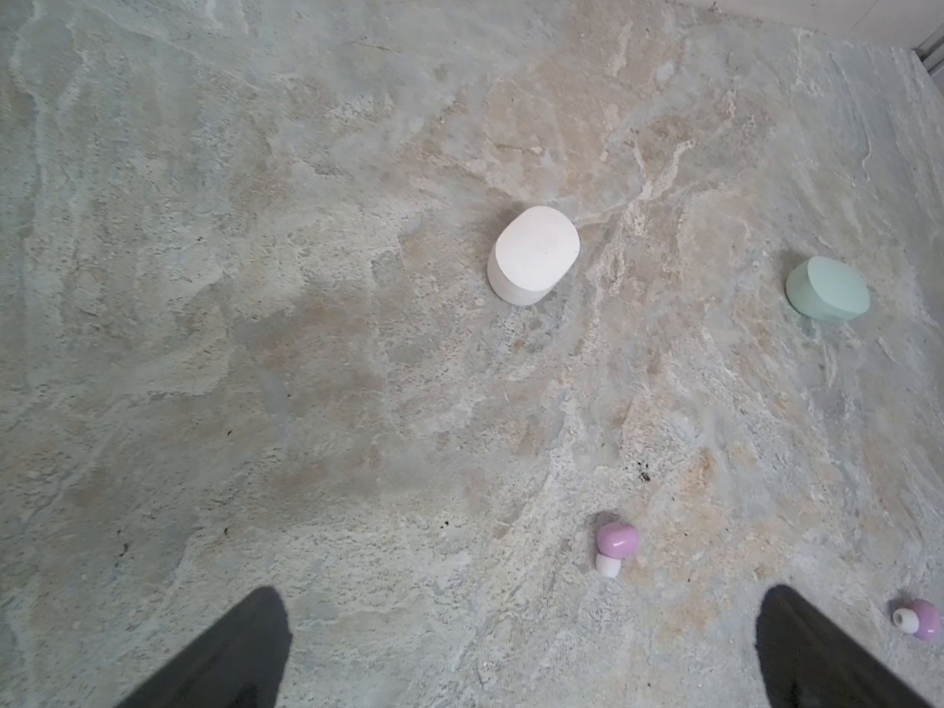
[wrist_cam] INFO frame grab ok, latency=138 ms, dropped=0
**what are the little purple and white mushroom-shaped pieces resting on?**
the stone-look surface

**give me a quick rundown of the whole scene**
A mottled grey and tan stone-look surface is seen from above, with two dark gripper tips at the bottom edge. A white rounded block sits near the middle, a pale green one is off to the right, and two small purple and white mushroom-shaped pieces are lower down. The left side is mostly empty apart from a few dark specks.

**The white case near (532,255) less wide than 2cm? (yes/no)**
no

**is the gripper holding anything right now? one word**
No

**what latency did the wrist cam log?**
The wrist cam logged a latency of 138 ms.

